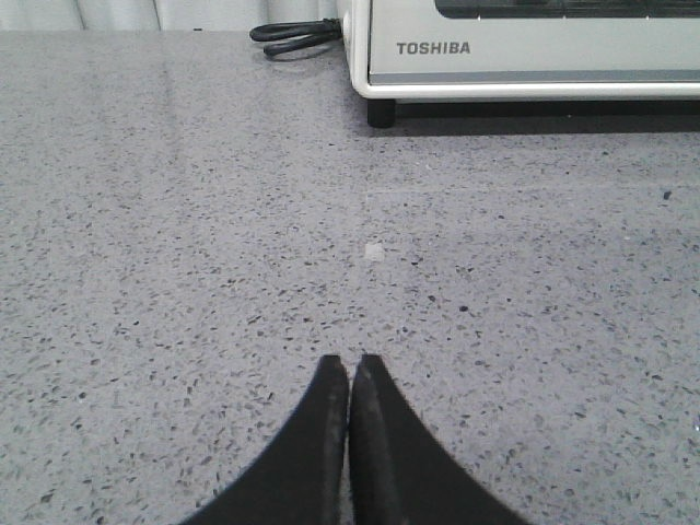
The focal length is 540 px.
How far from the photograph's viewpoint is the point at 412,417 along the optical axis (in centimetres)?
8.6

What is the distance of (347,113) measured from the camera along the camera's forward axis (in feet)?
1.180

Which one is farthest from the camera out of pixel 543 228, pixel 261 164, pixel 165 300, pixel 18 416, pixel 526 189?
pixel 261 164

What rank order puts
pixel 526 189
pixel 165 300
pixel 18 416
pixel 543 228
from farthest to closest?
pixel 526 189 > pixel 543 228 > pixel 165 300 > pixel 18 416

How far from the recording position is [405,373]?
175 mm

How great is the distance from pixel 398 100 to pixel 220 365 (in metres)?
0.203

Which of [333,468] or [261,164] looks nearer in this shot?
[333,468]

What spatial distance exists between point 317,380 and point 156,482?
0.259ft

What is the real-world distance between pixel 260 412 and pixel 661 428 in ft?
0.382

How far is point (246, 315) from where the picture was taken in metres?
0.200

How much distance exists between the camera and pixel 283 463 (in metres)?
0.073

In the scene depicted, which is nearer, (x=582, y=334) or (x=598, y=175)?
(x=582, y=334)

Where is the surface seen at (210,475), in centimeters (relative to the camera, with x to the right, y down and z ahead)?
(-3.8, 6.4, 14.9)

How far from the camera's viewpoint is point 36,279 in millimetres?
222

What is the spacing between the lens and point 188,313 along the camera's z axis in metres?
0.202

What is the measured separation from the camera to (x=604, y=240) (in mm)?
228

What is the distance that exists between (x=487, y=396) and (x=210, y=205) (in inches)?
6.38

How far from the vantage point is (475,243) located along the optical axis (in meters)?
0.231

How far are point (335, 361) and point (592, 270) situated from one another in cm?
14.3

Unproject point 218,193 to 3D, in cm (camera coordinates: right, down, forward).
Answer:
(-6.8, -2.4, 27.5)

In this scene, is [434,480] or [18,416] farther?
[18,416]

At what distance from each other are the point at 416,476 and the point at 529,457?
95mm

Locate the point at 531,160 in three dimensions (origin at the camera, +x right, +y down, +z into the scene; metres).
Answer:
(0.096, -0.043, 0.289)
